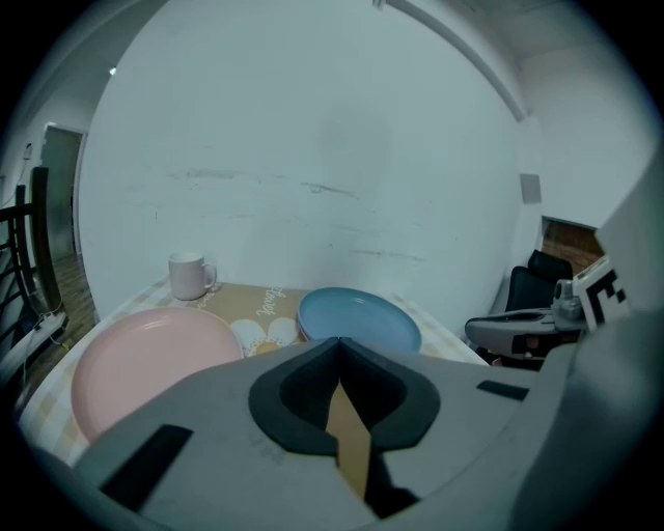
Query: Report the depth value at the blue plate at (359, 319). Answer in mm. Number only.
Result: 346
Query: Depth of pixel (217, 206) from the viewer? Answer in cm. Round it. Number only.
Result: 33
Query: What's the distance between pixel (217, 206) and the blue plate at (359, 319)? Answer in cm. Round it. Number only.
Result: 45
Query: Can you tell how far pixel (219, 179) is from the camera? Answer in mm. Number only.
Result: 308
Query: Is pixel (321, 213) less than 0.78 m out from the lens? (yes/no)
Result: yes
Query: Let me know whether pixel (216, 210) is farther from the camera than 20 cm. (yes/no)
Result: yes
